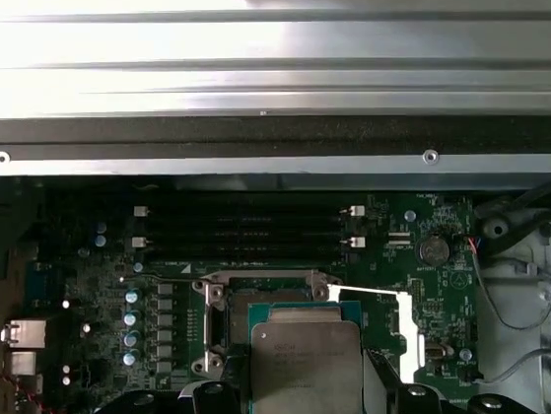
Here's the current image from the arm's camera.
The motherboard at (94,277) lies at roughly 27.1 centimetres from the camera.
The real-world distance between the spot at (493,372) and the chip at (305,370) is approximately 20.0 centimetres.
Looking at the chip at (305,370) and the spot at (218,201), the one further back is the spot at (218,201).
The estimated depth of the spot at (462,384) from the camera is 26.2 centimetres.
